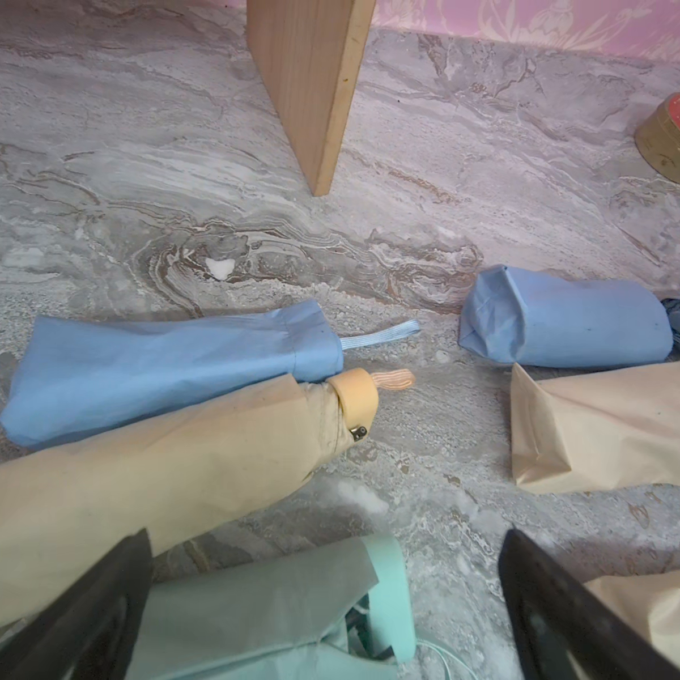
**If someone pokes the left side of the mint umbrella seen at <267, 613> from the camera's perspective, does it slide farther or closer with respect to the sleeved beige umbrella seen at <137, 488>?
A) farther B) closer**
A

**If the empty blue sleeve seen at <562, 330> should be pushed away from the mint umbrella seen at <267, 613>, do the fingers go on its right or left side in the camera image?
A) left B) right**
A

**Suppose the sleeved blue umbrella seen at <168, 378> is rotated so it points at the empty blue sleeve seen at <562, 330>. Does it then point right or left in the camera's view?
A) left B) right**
B

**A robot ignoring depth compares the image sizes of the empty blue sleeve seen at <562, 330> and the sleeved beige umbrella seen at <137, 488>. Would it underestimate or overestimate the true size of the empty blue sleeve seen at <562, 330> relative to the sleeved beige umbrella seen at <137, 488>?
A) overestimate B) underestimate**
B

